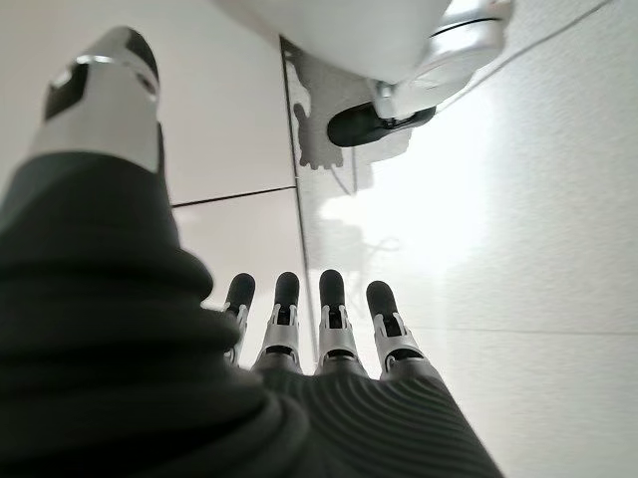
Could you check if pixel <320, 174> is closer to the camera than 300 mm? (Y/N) N
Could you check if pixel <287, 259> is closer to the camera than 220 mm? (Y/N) N
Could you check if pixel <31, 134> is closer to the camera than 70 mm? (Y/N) N
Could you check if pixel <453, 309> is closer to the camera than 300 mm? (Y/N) N
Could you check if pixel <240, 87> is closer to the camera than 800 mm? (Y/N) Y
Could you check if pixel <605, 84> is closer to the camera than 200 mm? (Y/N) N
